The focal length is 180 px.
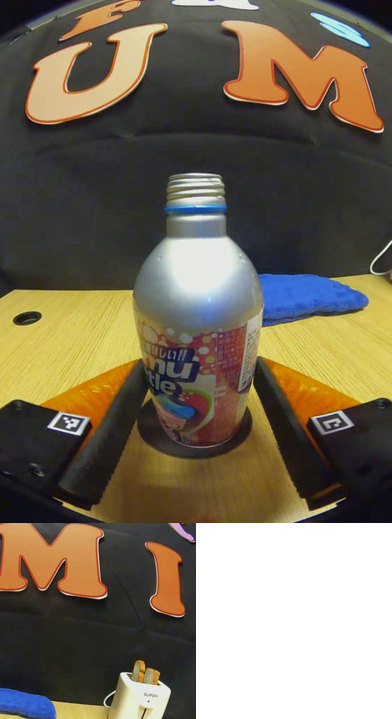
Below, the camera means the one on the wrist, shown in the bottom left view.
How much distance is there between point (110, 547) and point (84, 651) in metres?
0.41

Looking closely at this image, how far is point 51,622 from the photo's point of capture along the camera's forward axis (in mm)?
546

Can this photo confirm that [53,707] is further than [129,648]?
No

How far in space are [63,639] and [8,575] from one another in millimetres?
296

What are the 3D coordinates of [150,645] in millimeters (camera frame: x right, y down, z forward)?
(188, 77, 595)

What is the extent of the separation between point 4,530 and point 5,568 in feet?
0.60

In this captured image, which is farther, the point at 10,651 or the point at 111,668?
the point at 111,668

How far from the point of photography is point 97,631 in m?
0.57

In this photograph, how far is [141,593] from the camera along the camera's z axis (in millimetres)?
586

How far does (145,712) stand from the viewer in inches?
14.31

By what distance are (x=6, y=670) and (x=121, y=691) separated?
381mm

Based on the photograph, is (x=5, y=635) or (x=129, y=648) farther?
(x=129, y=648)

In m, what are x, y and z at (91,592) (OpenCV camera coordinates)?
(-0.015, -0.099, 0.564)

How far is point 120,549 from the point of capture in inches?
22.86

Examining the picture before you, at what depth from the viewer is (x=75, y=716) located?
492 millimetres

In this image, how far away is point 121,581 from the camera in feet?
1.89

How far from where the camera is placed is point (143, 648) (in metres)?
0.59

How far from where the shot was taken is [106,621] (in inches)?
22.61

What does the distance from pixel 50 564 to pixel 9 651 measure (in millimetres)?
356

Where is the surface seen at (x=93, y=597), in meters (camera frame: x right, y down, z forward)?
(-0.008, -0.081, 0.565)

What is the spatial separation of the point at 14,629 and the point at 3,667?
153 millimetres
